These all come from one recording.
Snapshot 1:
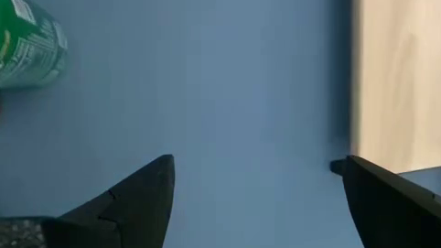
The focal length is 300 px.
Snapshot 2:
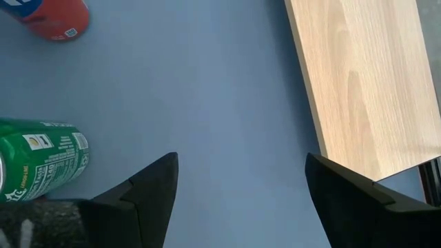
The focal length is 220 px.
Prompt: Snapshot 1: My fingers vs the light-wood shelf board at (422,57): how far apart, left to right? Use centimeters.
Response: 18.7cm right

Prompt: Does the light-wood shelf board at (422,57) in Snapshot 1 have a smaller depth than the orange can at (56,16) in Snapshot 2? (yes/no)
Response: no

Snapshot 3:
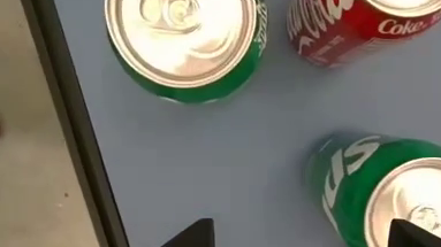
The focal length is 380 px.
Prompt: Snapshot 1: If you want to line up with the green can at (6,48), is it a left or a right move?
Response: left

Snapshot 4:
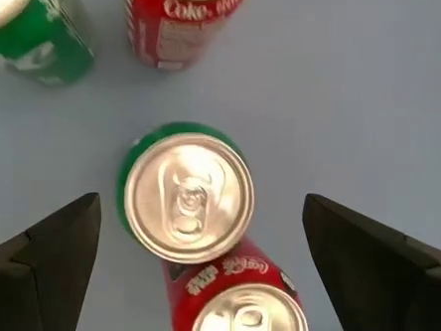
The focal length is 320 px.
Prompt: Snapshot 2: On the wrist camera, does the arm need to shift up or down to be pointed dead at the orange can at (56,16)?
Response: up

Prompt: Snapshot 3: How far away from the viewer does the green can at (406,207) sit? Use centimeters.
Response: 15.6cm

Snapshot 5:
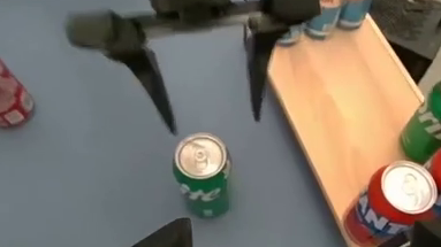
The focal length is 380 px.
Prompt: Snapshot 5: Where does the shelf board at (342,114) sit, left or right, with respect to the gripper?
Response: right

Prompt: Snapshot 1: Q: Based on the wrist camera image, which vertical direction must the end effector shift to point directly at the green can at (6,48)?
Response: up

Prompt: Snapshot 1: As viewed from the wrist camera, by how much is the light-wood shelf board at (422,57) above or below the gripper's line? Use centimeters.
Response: 0.7cm up

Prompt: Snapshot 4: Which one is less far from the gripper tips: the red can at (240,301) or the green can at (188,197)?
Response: the green can

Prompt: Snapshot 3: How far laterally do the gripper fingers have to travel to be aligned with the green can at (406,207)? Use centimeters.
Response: 4.5cm right

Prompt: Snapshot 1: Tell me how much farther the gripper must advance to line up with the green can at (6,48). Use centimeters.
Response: 4.6cm

